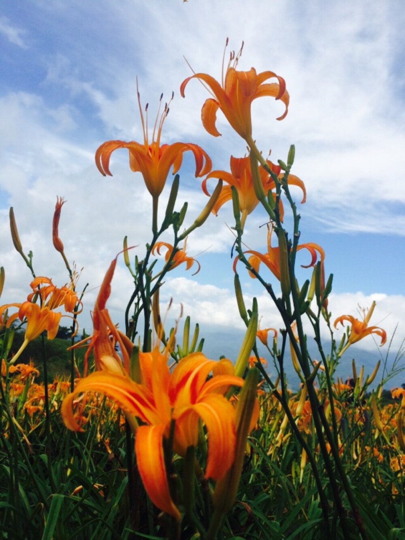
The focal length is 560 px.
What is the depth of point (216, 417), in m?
0.296
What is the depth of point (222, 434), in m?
0.291
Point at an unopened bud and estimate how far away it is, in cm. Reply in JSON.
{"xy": [241, 435], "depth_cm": 31.5}
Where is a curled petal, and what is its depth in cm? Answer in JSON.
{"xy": [115, 392], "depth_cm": 32.7}
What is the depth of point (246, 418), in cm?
31.4
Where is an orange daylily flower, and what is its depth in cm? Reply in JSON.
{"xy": [166, 409], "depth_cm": 34.3}
